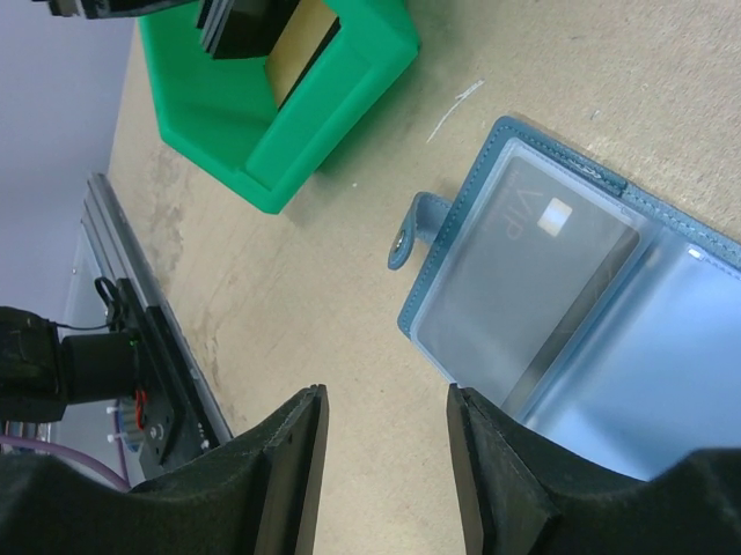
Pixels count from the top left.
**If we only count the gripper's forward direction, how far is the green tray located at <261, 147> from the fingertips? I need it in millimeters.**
130

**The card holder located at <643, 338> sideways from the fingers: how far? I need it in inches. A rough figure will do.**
3 right

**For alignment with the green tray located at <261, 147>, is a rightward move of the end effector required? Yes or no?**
No.

